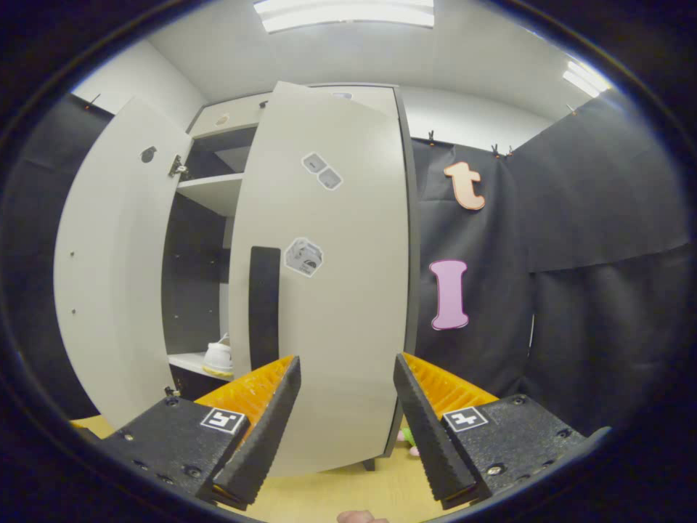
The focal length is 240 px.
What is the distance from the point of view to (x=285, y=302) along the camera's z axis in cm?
32.2

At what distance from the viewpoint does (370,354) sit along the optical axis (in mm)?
332

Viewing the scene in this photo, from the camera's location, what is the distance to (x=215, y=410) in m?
0.062

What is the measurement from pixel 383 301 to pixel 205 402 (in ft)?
0.963

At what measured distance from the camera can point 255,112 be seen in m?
0.413

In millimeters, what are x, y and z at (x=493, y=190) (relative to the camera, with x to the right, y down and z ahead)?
(710, -396, 928)

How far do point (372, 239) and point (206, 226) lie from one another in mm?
494

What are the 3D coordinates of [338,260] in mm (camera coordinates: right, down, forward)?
(-14, -2, 337)

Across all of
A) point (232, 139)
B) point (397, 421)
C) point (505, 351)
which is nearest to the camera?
point (397, 421)

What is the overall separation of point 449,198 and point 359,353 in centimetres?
87.6

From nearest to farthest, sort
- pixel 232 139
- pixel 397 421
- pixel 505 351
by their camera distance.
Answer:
1. pixel 397 421
2. pixel 232 139
3. pixel 505 351

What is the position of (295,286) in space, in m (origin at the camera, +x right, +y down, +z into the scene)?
(-0.077, 0.041, 0.325)

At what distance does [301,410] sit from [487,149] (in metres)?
1.491

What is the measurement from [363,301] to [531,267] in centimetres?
95.2

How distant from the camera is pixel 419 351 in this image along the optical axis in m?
0.810

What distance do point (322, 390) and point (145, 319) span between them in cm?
37.8

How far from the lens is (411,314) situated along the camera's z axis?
0.345 meters

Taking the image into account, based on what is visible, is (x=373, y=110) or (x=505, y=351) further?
(x=505, y=351)

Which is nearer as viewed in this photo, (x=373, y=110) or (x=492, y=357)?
(x=373, y=110)

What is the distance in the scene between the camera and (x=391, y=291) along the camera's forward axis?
1.126 ft

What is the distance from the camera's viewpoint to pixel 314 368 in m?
0.320

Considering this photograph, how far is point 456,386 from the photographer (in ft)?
0.300

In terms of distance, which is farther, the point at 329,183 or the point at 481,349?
the point at 481,349
